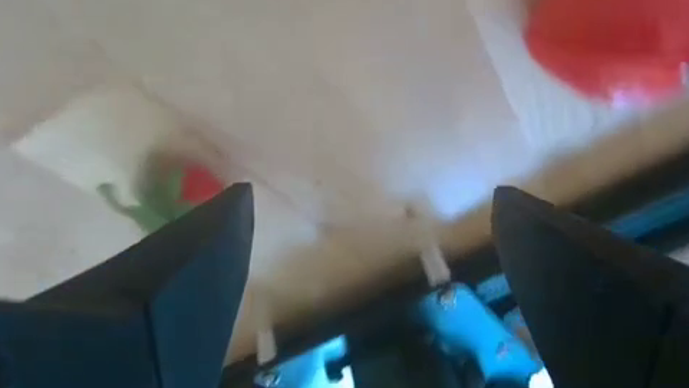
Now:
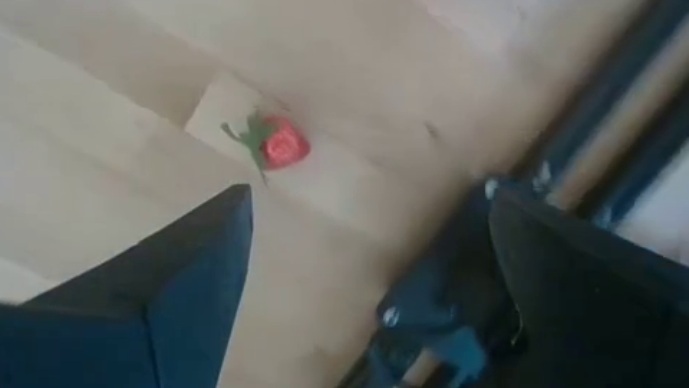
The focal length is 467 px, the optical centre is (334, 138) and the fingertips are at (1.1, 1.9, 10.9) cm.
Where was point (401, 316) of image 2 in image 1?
[280, 380]
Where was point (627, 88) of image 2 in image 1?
[638, 211]
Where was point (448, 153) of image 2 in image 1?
[413, 233]
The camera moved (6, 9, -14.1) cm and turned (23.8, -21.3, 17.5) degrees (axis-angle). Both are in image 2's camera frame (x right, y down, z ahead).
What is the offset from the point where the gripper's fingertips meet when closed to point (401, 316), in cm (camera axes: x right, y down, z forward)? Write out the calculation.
Same point in image 1: (280, 380)
Lens distortion: small
Without the rotation = (280, 380) rotated by (-23.8, 21.3, -17.5) degrees = (631, 729)
Parallax in y = 729 - 316 = 413 px
Pixels from centre = 729 - 138 = 591 px
Depth = (focal length · move down - pixels from centre · move ahead) / parallax = (467 · 9 - 591 · (-14.1)) / 413 = (4203 - (-8333.1)) / 413 = 12536.1 / 413 = 30.4 cm
Right of the camera = (x - centre x) · depth / focal length = (401 - 334) · 30.4 / 467 = 4.4 cm
Down from the camera = (y - centre y) · depth / focal length = (316 - 138) · 30.4 / 467 = 11.6 cm
From the fingertips = (right, down, depth) - fingertips = (4.4, 11.6, 30.4) - (1.1, 1.9, 10.9) = (3.3, 9.7, 19.5) cm
Between the fingers? no
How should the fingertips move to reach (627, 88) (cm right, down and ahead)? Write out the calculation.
Same point in image 1: (638, 211)
Lens distortion: small
Without the rotation = (638, 211) rotated by (-23.8, 21.3, -17.5) degrees = (1135, 323)
Parallax in x = 1135 - 627 = 508 px
Pixels from centre = 1135 - 334 = 801 px
Depth = (focal length · move right - pixels from centre · move ahead) / parallax = (467 · 6 - 801 · (-14.1)) / 508 = (2802 - (-11294.1)) / 508 = 14096.1 / 508 = 27.7 cm
Right of the camera ≈ 17.6 cm
Down from the camera ≈ -3.0 cm
From the fingertips = (right, down, depth) - fingertips = (17.6, -3.0, 27.7) - (1.1, 1.9, 10.9) = (16.5, -4.9, 16.8) cm
Between the fingers? no
